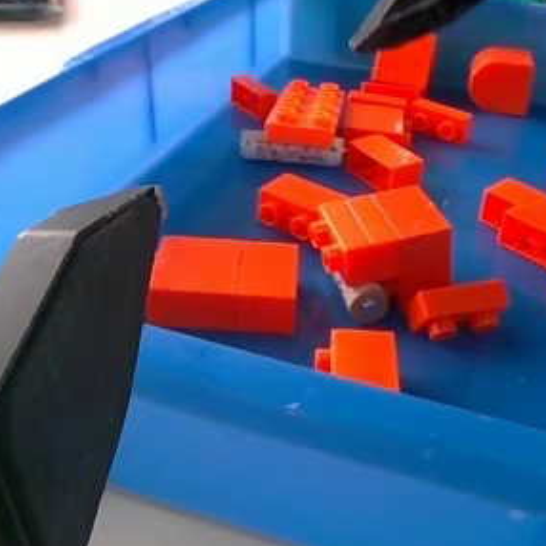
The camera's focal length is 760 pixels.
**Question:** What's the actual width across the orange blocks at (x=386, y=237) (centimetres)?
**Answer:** 4.2 cm

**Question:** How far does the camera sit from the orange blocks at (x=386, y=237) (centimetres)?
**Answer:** 24.0 cm

